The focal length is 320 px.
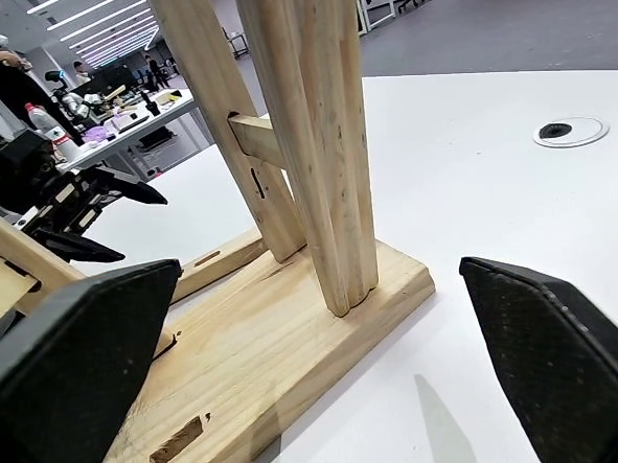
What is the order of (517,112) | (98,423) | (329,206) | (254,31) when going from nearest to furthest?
(98,423) < (254,31) < (329,206) < (517,112)

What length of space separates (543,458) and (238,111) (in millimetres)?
231

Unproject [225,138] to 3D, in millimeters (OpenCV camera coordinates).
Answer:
(-59, -65, 227)

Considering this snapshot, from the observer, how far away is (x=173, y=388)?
0.22m

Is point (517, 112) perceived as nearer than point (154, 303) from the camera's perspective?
No

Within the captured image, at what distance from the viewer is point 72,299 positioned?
0.06m

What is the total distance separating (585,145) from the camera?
0.916 ft

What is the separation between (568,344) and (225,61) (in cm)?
22.6

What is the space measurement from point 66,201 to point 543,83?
0.54 metres

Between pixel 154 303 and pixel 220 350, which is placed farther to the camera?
pixel 220 350

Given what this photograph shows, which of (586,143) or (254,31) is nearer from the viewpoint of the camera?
(254,31)

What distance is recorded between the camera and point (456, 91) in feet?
1.55

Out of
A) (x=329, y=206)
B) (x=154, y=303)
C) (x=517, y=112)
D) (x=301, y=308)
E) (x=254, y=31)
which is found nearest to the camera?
(x=154, y=303)

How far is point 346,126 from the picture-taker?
14.6cm

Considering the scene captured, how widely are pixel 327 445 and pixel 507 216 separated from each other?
215mm

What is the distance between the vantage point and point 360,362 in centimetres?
20.4

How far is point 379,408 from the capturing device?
0.18 meters

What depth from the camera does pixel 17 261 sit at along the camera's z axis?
19.0cm

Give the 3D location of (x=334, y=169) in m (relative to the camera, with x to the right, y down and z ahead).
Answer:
(0.012, -0.029, 0.151)

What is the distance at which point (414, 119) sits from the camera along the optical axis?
460 millimetres

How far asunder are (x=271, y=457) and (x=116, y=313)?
0.526ft

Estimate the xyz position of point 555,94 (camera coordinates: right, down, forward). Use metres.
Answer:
(0.277, -0.154, 0.361)

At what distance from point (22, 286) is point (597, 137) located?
1.480ft
